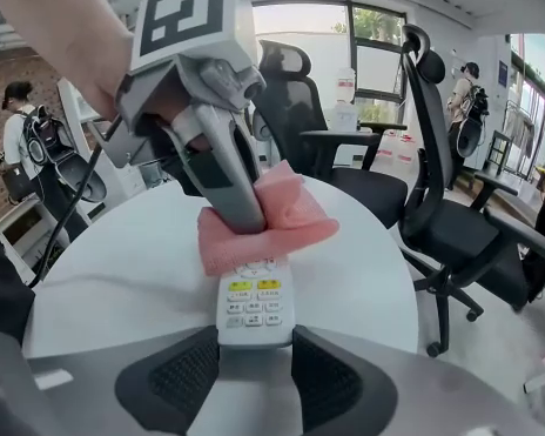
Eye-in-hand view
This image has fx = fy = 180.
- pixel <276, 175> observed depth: 0.14 m
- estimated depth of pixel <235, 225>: 0.13 m
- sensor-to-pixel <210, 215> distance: 0.14 m
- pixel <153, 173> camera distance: 2.29 m
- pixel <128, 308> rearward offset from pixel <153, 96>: 0.04 m
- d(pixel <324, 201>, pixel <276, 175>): 0.14 m
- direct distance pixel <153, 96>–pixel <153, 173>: 2.83 m
